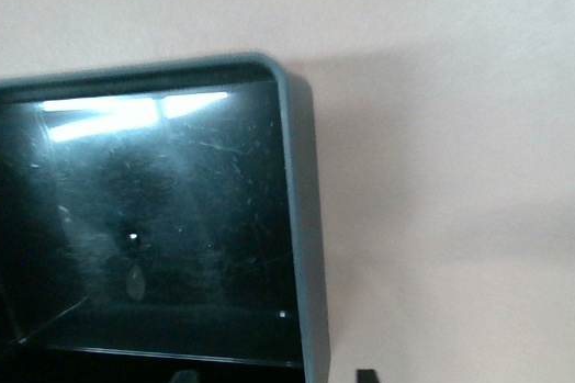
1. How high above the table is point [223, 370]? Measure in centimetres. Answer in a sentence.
Its height is 1.9 cm.
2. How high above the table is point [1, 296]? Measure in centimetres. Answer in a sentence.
Its height is 1.7 cm.
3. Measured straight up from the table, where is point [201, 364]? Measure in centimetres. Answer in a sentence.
It's 1.6 cm up.
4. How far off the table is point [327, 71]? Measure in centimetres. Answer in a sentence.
Its height is 0.0 cm.
